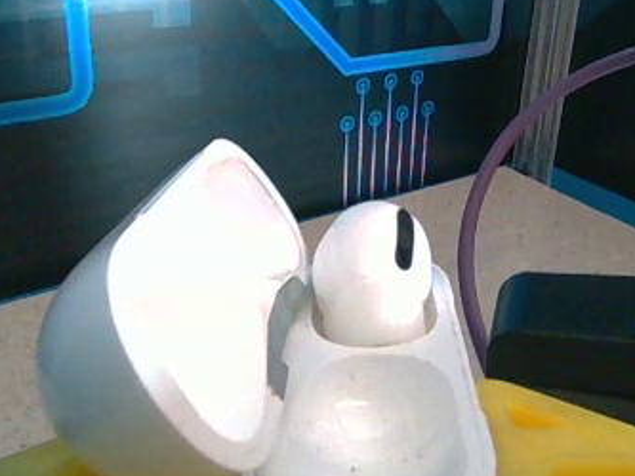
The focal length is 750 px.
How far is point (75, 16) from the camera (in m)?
0.587
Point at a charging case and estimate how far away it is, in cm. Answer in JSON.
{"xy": [191, 372], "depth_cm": 6.0}
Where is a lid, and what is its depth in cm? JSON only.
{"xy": [164, 330], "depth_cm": 6.1}
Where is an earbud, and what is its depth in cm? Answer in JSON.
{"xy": [372, 257], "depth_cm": 8.4}
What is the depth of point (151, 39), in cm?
63.0
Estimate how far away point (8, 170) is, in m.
0.594
